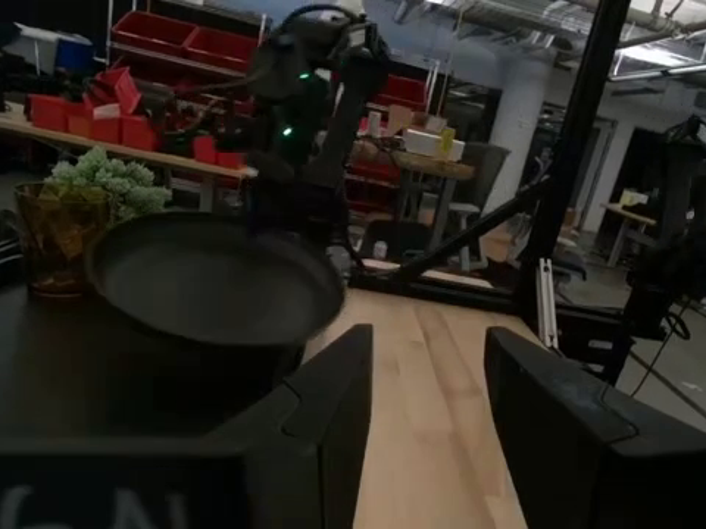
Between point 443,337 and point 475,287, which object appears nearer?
point 443,337

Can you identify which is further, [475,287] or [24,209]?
[475,287]

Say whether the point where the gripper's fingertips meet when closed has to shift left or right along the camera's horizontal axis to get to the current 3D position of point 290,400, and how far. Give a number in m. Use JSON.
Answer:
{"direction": "left", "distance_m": 0.028}

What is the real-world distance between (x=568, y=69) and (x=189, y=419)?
5602mm

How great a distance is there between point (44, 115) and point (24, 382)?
217.5cm

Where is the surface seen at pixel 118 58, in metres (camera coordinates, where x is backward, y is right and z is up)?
(-3.572, -1.684, 1.491)

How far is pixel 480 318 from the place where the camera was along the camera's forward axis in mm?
744

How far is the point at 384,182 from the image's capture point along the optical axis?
341.6 centimetres

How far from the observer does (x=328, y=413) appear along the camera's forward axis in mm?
65

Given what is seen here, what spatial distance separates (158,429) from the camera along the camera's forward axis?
365 mm

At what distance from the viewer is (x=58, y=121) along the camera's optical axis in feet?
7.048

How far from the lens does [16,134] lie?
2058 mm

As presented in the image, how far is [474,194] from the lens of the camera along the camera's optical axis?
2.496m

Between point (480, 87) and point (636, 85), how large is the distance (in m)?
1.627

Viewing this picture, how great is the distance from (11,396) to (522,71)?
5.451 metres

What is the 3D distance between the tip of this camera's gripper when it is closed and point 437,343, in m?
0.526

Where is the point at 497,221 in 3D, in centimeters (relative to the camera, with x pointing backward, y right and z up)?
(-78.4, 24.4, 7.3)

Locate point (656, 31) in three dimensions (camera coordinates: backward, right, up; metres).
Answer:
(-4.090, 2.758, 2.121)

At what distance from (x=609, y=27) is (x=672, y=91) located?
5129 mm

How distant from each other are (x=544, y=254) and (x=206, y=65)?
341.4cm

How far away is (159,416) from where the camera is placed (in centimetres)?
37.9

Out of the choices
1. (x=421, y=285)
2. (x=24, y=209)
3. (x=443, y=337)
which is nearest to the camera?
(x=24, y=209)

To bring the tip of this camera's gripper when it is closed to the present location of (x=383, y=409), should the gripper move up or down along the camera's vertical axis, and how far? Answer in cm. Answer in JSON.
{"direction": "down", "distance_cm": 11.7}

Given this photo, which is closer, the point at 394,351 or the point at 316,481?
the point at 316,481

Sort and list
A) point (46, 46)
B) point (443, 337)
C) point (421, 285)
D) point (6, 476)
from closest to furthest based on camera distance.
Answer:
point (6, 476) → point (443, 337) → point (421, 285) → point (46, 46)

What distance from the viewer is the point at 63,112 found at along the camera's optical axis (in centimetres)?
213.7

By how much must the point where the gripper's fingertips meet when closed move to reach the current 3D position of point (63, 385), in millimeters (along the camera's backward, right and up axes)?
(-287, -248, -77)
